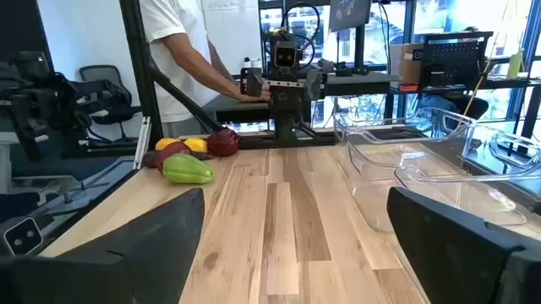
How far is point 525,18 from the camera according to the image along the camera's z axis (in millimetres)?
2433

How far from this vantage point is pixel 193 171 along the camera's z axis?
559 mm

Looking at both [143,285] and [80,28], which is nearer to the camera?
[143,285]

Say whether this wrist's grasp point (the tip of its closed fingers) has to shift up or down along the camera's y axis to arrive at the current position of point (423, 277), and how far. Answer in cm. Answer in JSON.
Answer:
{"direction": "down", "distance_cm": 2.1}

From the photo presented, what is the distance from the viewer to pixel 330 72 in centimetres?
124.0

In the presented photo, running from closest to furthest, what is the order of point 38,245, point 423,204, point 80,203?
point 423,204, point 38,245, point 80,203

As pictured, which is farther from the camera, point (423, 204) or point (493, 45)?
point (493, 45)

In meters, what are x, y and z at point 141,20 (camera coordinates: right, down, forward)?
(-0.332, -0.326, 0.672)

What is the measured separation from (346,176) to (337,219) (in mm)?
164

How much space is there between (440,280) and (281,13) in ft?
11.586

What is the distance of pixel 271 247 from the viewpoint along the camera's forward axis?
0.366 meters

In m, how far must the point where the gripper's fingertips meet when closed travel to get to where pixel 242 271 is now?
0.257

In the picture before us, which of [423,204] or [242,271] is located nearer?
[423,204]

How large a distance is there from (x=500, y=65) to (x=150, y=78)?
2.820 meters

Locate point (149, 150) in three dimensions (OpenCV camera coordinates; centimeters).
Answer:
(-34.9, -0.6, 75.2)

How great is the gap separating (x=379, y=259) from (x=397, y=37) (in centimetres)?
329.7

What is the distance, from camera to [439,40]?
211.3 centimetres

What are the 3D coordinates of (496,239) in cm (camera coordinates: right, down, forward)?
(5.2, 2.1, 6.5)

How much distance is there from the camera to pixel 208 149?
0.719 m

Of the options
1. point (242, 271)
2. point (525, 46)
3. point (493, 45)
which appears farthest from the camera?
point (525, 46)

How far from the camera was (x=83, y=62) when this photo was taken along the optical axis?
3163mm

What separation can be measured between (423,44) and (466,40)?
300 mm

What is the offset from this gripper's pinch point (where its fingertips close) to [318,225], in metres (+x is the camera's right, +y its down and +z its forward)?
(0.052, 0.089, 0.302)

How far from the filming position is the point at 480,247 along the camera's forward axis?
65 millimetres

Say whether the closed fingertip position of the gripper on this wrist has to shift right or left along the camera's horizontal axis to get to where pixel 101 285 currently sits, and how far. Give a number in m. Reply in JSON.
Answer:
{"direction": "left", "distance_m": 0.044}

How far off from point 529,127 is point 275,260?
11.603 ft

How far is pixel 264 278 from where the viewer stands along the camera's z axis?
0.317m
